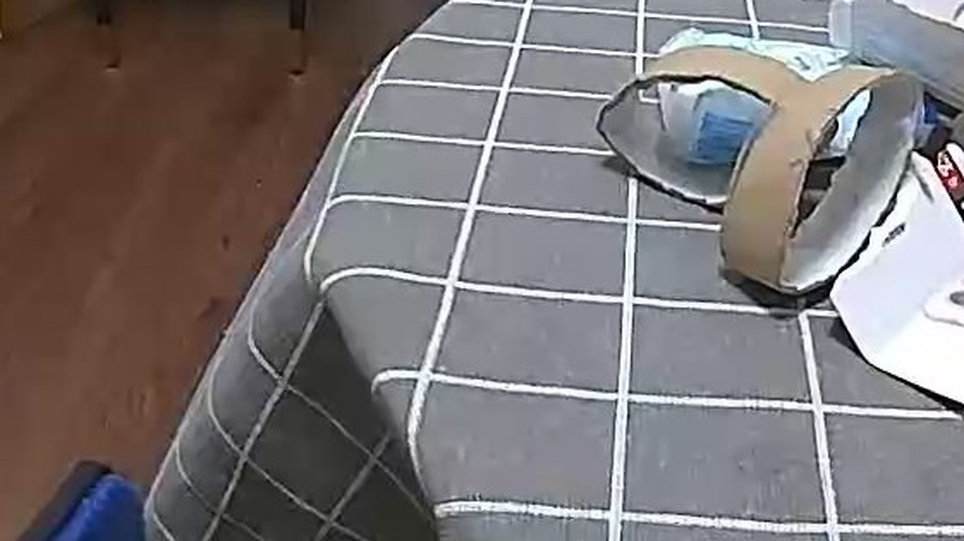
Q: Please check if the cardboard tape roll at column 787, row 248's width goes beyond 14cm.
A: No
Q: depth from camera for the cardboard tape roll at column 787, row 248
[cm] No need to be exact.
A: 24
